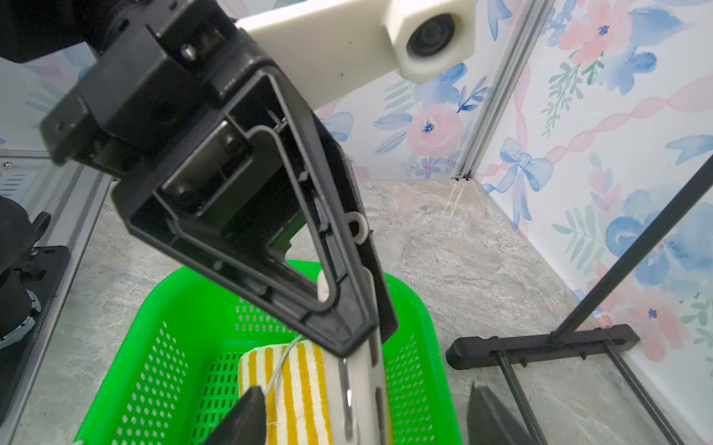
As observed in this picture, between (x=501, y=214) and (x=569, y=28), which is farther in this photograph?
(x=501, y=214)

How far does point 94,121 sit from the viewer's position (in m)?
0.10

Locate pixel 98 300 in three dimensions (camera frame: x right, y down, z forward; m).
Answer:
(-0.291, 0.082, 0.393)

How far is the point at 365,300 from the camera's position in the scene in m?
0.10

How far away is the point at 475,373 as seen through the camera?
1.341 ft

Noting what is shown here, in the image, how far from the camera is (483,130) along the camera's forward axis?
0.74 meters

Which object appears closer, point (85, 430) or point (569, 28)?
point (85, 430)

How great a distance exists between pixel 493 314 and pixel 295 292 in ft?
1.50

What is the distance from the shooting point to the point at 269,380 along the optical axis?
0.31m

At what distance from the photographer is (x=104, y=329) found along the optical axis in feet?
1.21

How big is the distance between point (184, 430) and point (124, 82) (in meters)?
0.31

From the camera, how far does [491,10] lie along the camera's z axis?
0.59m

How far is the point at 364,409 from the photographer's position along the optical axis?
0.309 ft

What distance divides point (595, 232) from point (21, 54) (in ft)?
2.23

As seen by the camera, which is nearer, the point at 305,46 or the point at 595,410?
the point at 305,46

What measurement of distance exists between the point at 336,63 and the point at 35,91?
602 millimetres

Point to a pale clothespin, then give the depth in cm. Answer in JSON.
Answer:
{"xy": [363, 425], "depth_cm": 9.4}

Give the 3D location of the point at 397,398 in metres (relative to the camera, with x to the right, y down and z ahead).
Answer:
(0.042, 0.166, 0.332)
